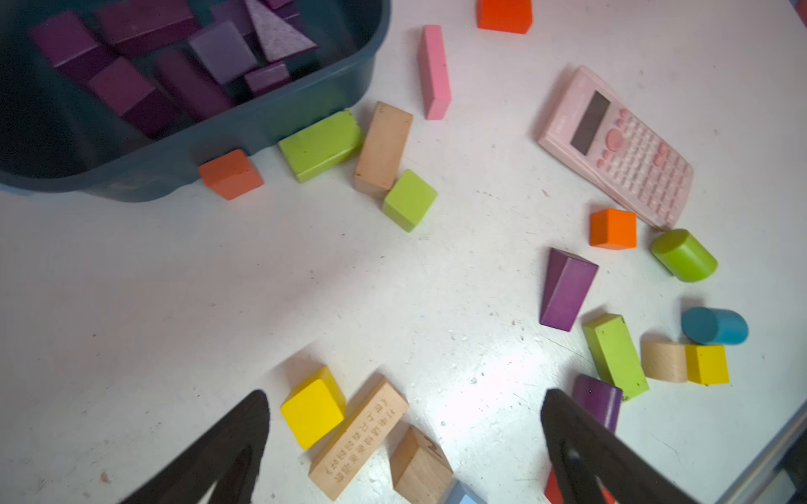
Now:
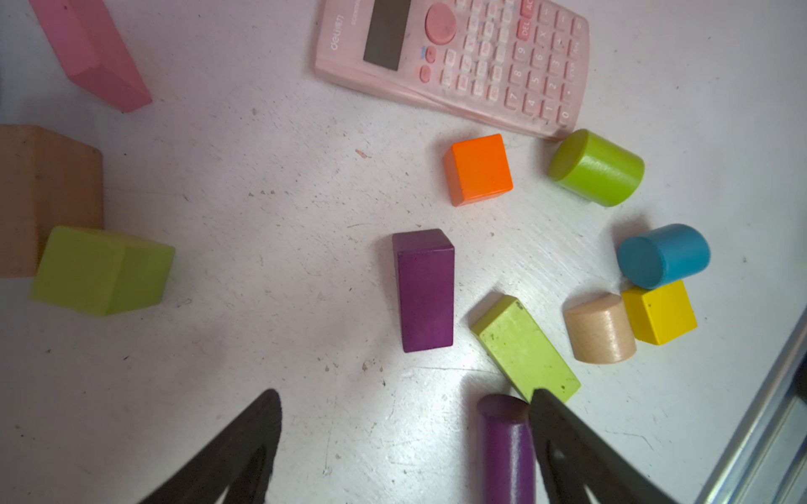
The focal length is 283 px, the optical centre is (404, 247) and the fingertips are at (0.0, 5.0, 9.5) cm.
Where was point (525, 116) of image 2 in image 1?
[647, 209]
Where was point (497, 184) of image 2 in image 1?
[627, 242]
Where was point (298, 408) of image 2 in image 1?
[468, 331]
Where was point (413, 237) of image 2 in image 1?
[566, 253]
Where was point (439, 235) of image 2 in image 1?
[582, 258]
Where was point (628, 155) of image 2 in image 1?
[709, 255]
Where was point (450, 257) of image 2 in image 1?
[593, 272]
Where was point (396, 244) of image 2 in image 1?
[552, 254]
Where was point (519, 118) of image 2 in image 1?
[644, 209]
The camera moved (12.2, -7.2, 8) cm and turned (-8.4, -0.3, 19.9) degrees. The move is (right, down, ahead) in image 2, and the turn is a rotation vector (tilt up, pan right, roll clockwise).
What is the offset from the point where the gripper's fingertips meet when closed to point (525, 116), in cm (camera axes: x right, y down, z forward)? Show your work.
Same point in image 1: (647, 209)
Lens distortion: small
Corrected for the turn = (647, 209) rotated by (8.4, 0.3, -19.9) degrees = (626, 79)
Parallax in x = 626 - 525 = 101 px
Pixels from centre = 626 - 404 = 222 px
Depth = (focal length · move right - pixels from centre · move ahead) / parallax = (283 · 12.2 - 222 · 8) / 101 = (3452.6 - 1776) / 101 = 1676.6 / 101 = 16.6 cm
Right of the camera ≈ 7.0 cm
Down from the camera ≈ -7.2 cm
From the fingertips = (right, down, depth) - fingertips = (7.0, -7.2, 16.6) - (0.0, 5.0, 9.5) = (7.0, -12.2, 7.1) cm
Between the fingers? no
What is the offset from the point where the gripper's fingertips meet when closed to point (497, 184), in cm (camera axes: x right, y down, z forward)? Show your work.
Same point in image 1: (627, 242)
Lens distortion: small
Corrected for the turn = (627, 242) rotated by (8.4, 0.3, -19.9) degrees = (614, 121)
Parallax in x = 614 - 497 = 117 px
Pixels from centre = 614 - 404 = 210 px
Depth = (focal length · move right - pixels from centre · move ahead) / parallax = (283 · 12.2 - 210 · 8) / 117 = (3452.6 - 1680) / 117 = 1772.6 / 117 = 15.2 cm
Right of the camera ≈ 5.0 cm
Down from the camera ≈ -3.2 cm
From the fingertips = (right, down, depth) - fingertips = (5.0, -3.2, 15.2) - (0.0, 5.0, 9.5) = (5.0, -8.2, 5.7) cm
Between the fingers? no
